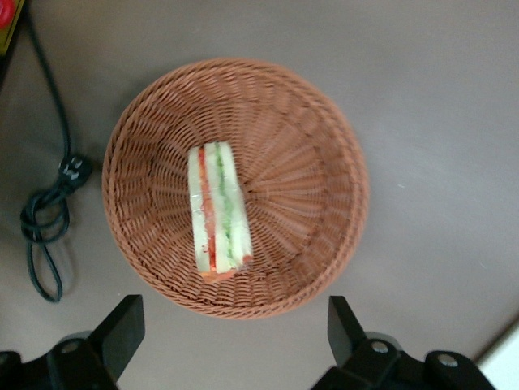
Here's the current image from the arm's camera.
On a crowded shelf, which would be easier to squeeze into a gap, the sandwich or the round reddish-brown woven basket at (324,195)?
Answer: The sandwich
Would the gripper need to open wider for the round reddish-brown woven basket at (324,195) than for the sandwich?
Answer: Yes
